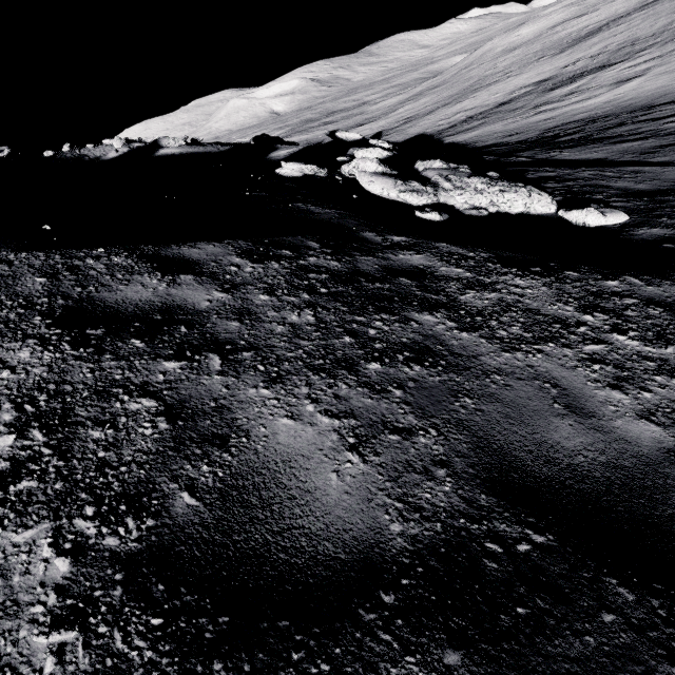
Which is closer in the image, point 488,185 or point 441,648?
point 441,648

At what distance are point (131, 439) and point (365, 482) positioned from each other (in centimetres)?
130

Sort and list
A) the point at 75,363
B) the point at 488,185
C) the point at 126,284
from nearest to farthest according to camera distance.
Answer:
the point at 75,363
the point at 126,284
the point at 488,185

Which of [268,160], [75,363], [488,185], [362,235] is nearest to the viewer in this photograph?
[75,363]

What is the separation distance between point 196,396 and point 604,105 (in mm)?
26150

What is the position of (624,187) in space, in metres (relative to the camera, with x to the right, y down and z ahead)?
(6.22, -3.25, 7.31)

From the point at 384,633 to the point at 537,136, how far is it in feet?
74.8

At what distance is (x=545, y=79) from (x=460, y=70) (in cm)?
3992

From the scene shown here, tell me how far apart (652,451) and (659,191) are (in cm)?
771

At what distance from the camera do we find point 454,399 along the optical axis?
7.43ft

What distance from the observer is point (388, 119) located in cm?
5250

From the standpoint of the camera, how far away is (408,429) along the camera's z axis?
80.1 inches

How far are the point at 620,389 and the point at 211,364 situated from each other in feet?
9.56

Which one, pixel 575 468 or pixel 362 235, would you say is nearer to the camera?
pixel 575 468

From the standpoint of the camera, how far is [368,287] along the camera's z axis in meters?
3.41

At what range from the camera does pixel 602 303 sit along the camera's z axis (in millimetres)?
3283

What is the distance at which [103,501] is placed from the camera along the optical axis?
160cm

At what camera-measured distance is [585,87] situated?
2342 centimetres

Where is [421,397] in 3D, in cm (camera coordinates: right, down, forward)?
(56, 40, 226)

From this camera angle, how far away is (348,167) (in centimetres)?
722

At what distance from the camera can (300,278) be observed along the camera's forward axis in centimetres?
344

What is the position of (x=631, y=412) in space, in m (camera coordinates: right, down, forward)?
(1.97, 0.50, 2.26)

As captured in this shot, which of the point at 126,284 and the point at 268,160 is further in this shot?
the point at 268,160
